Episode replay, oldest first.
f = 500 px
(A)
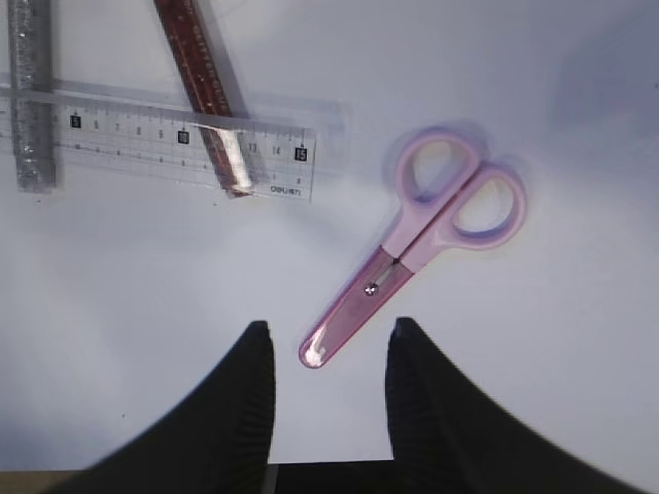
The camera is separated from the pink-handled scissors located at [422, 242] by twenty centimetres.
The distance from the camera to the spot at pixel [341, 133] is twenty centimetres.
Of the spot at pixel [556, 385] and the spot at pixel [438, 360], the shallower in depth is the spot at pixel [438, 360].
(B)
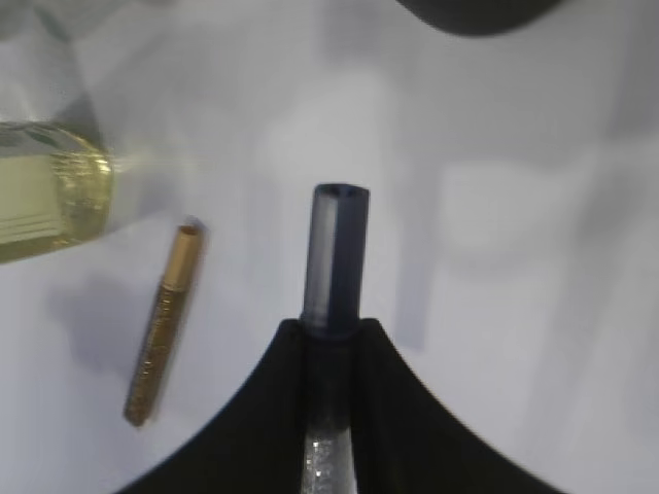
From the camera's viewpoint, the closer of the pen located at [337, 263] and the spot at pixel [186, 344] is the pen located at [337, 263].
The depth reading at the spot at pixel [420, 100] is nineteen centimetres.
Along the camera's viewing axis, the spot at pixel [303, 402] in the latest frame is ten centimetres out.
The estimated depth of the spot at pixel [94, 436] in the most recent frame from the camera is thirty-two centimetres.
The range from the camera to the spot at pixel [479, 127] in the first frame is nineteen centimetres.
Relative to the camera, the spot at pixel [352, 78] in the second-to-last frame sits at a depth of twenty centimetres.
